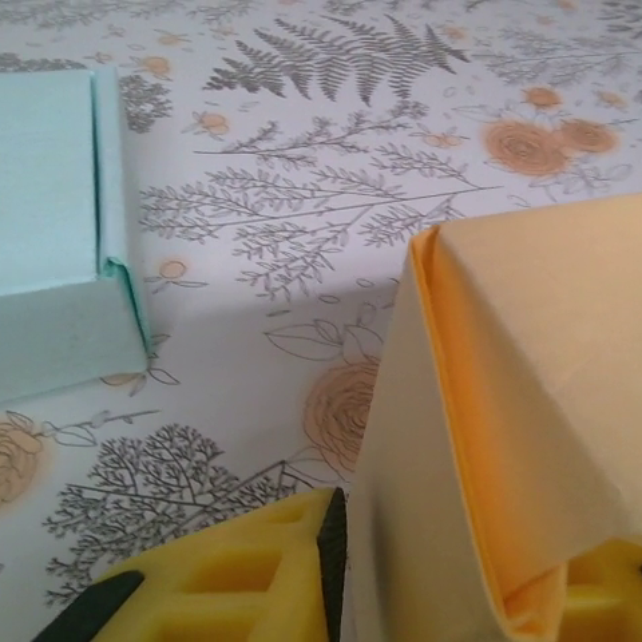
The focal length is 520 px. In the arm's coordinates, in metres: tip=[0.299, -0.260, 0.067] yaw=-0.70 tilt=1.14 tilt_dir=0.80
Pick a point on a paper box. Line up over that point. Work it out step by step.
Paper box: at (591, 384)
Where the gripper would land: (372, 553)
Error right in the image ≈ 0.019 m
Error up in the image ≈ 0.002 m
Image right, in the arm's axes = (cos(yaw), sin(yaw)) = (cos(-0.70), sin(-0.70)) = (0.765, -0.644)
Image up, in the arm's axes = (-sin(yaw), cos(yaw)) = (0.644, 0.765)
Move = error right × image right + error up × image up = 0.019 × (0.765, -0.644) + 0.002 × (0.644, 0.765) = (0.016, -0.011) m
Goal = tip + move = (0.299, -0.260) + (0.016, -0.011) = (0.315, -0.271) m
Length of the move = √(0.016² + (-0.011)²) = 0.019 m
Lined up to begin with (within 0.02 m)? 0.019 < 0.02, so yes
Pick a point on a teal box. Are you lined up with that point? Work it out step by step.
Teal box: at (44, 281)
Where the gripper would land: (372, 553)
Error right in the image ≈ -0.083 m
Error up in the image ≈ 0.055 m
Image right, in the arm's axes = (cos(yaw), sin(yaw)) = (cos(-0.70), sin(-0.70)) = (0.765, -0.644)
Image up, in the arm's axes = (-sin(yaw), cos(yaw)) = (0.644, 0.765)
Move = error right × image right + error up × image up = -0.083 × (0.765, -0.644) + 0.055 × (0.644, 0.765) = (-0.028, 0.096) m
Goal = tip + move = (0.299, -0.260) + (-0.028, 0.096) = (0.271, -0.164) m
Length of the move = √((-0.028)² + 0.096²) = 0.100 m
Lined up (within 0.02 m)? 0.100 ≥ 0.02, so no
